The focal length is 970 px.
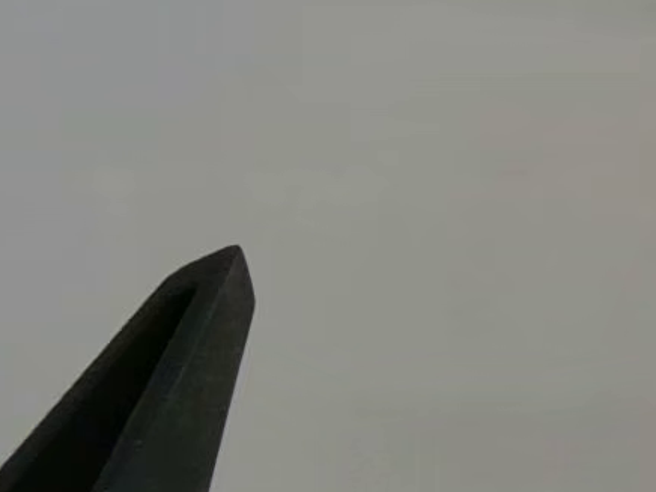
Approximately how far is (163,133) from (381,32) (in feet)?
0.358

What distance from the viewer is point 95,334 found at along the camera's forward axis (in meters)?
0.279

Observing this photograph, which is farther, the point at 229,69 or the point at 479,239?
the point at 229,69

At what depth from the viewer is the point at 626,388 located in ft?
0.781

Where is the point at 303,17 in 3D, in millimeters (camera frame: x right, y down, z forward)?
(-8, -97, 437)

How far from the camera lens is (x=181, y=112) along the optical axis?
376 mm

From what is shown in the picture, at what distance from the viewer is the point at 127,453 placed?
9.0 centimetres

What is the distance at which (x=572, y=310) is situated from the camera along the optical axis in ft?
0.869

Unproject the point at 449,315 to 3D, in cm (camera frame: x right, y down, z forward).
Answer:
(3.4, 1.9, 27.0)

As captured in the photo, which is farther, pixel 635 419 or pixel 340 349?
pixel 340 349

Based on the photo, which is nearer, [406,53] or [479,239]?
[479,239]

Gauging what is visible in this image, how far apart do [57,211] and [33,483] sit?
0.250 meters

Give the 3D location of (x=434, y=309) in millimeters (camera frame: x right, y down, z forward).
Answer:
(30, 18, 273)

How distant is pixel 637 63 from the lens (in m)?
0.380

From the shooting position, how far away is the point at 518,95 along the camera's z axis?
14.43 inches

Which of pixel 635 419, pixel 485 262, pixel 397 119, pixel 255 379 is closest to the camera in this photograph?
pixel 635 419

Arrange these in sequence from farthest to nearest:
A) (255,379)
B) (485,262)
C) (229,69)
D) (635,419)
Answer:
(229,69) > (485,262) > (255,379) > (635,419)

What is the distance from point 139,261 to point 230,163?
56mm

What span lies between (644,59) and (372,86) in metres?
0.111

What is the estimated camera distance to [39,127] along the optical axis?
37.6 centimetres

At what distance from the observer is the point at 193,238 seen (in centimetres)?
31.2

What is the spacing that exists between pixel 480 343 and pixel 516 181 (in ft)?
0.266

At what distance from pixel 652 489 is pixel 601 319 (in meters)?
0.062
